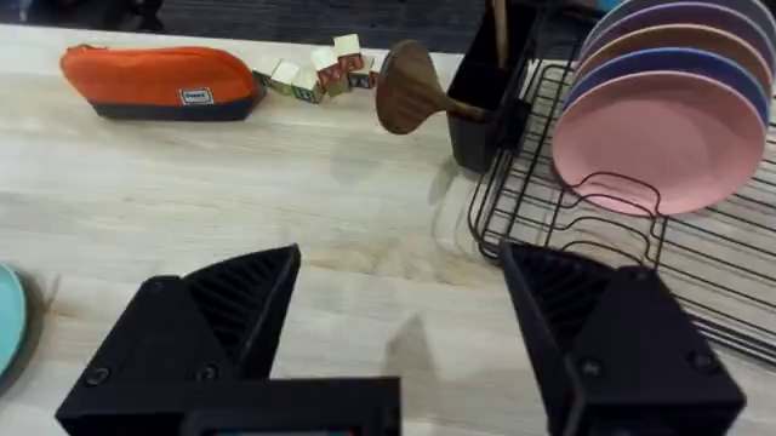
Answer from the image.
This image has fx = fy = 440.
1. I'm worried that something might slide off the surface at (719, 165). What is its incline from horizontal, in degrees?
74 degrees.
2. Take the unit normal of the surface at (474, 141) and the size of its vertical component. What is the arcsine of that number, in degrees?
2 degrees.
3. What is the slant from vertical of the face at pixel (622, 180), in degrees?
25 degrees.
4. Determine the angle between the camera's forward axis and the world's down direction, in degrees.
23 degrees.
